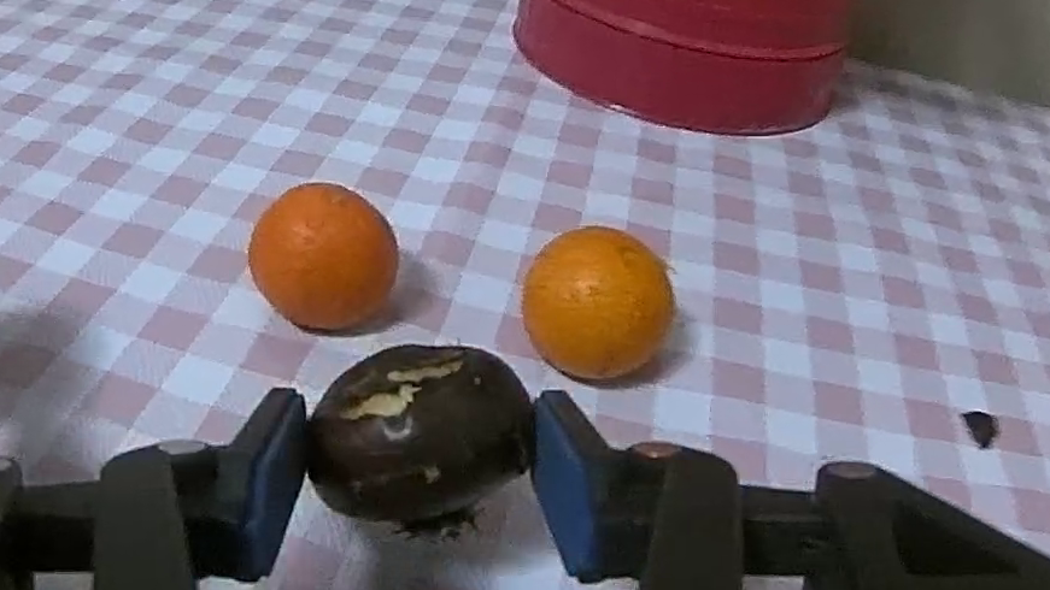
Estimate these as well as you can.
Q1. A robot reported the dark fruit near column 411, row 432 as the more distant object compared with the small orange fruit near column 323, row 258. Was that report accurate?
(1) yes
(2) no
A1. (2)

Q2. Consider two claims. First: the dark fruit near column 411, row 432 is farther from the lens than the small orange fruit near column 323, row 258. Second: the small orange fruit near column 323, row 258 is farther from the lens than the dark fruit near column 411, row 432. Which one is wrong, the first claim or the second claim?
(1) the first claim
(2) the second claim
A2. (1)

